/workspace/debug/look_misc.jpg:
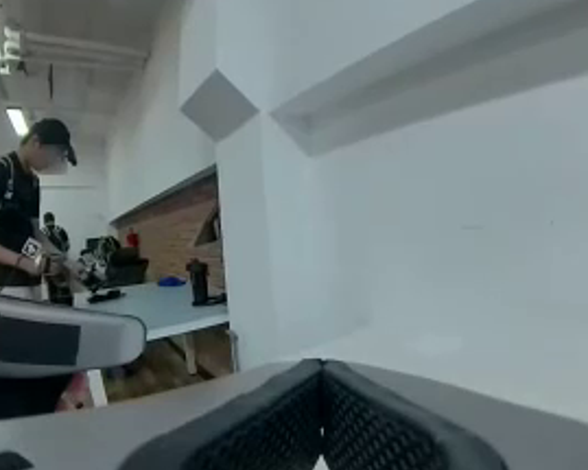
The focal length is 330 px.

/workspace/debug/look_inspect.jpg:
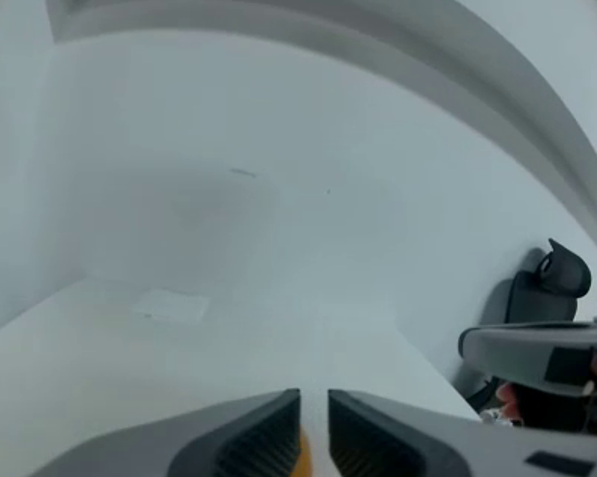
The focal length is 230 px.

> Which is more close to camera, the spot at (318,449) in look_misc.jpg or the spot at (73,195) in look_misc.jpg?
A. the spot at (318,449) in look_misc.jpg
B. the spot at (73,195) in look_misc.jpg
A
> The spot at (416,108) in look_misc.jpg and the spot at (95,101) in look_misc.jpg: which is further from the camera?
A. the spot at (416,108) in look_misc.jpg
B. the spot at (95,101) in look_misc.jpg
B
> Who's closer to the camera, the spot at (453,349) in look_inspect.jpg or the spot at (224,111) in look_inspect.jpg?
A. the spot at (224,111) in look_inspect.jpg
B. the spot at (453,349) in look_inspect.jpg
A
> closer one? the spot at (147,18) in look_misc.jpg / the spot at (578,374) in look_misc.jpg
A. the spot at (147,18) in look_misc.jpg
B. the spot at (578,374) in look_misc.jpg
B
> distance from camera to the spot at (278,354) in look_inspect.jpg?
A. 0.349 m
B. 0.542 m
A
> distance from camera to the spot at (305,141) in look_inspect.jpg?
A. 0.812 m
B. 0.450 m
B
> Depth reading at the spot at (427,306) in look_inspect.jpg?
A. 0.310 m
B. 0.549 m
B
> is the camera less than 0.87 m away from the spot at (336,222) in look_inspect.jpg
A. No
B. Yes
B
